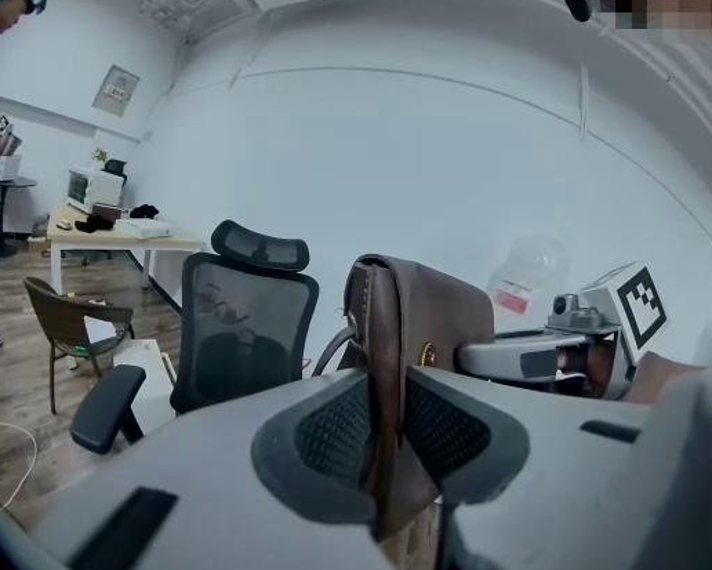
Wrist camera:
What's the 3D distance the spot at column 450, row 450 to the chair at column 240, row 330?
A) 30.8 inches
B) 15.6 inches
A
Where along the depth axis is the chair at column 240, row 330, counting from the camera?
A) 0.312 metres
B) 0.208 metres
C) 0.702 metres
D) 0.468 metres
C
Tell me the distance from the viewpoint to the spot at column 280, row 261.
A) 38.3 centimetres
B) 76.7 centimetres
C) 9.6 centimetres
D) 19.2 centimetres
B
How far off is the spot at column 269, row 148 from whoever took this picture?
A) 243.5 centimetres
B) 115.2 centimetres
B
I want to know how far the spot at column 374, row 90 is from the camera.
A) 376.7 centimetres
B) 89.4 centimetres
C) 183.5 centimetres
B
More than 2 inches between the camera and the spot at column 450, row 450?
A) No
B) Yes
B
